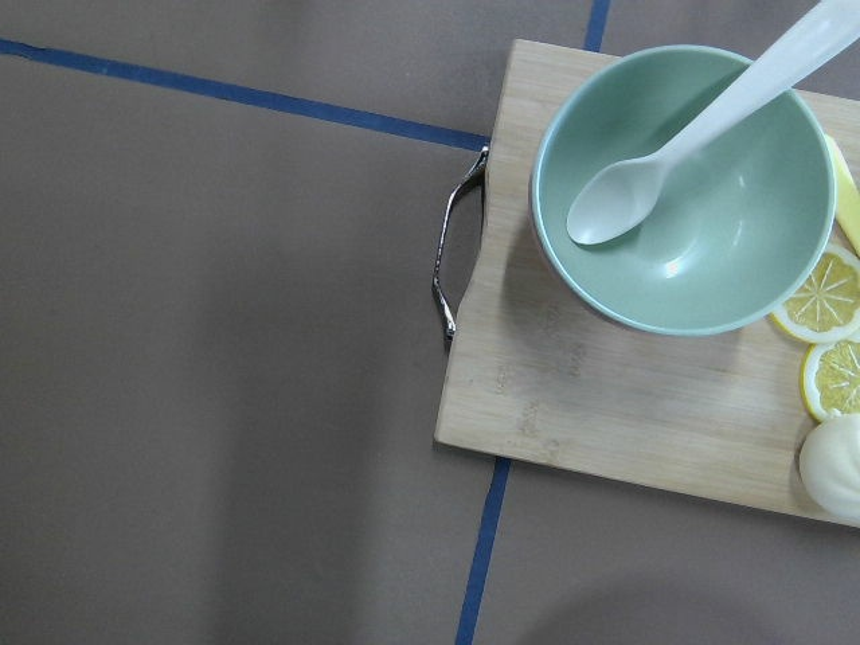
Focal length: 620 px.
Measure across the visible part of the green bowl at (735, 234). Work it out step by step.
Real size ≈ 13.5 cm
Edges: (562, 107), (805, 276)
Size in pixels = √((805 − 562)² + (276 − 107)²) = 296 px
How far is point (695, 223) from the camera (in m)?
0.335
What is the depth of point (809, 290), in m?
0.354
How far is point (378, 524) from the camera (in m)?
0.368
